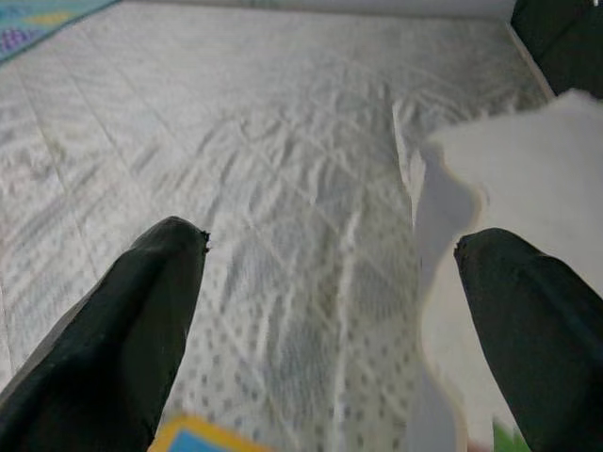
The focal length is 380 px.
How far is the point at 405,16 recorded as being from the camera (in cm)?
109.9

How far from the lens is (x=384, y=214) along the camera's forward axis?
534mm

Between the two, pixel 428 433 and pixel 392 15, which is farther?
pixel 392 15

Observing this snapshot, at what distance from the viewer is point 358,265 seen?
47.1cm

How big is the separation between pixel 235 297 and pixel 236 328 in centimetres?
3.9

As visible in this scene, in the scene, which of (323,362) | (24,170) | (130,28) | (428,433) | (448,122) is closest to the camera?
(428,433)

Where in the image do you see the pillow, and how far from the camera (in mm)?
(529, 169), 357 mm

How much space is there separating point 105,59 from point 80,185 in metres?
0.489

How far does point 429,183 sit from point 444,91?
42.1cm

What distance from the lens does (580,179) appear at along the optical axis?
32.6cm

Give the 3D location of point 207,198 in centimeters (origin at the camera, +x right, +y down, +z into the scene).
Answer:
(-13.7, -3.4, 55.0)

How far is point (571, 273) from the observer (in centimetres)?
7.3

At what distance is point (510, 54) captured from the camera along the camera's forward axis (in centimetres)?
90.0

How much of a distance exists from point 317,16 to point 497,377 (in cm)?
120.7

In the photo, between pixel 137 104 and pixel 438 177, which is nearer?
pixel 438 177

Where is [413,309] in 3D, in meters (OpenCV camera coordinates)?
(0.122, 0.097, 0.429)

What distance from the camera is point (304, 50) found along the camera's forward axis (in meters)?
0.935

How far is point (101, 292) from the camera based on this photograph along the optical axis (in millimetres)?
64
